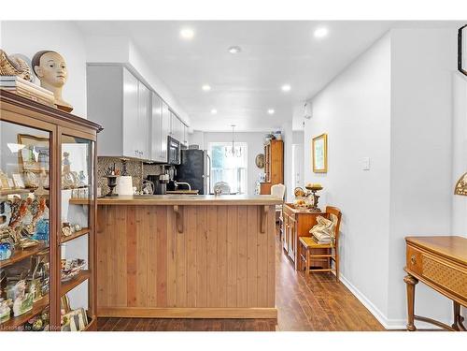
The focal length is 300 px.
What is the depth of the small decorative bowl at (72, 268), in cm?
199.4
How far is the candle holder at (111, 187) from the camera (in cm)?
280.7
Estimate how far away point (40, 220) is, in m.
1.603
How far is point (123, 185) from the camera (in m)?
3.119
